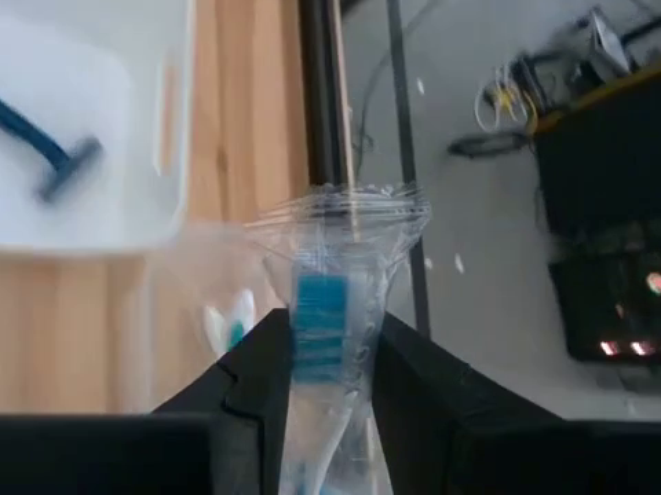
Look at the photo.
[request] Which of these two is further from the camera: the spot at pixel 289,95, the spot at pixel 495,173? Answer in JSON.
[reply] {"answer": "spot at pixel 495,173"}
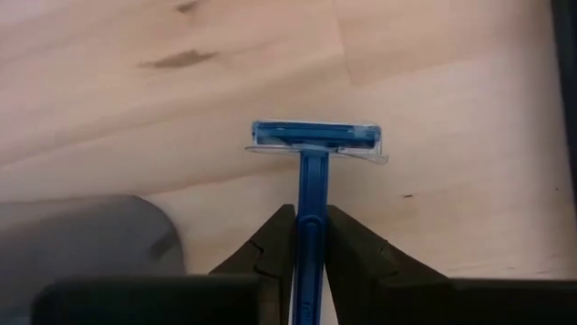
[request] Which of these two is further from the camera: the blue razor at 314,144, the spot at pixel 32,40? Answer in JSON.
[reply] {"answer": "spot at pixel 32,40"}
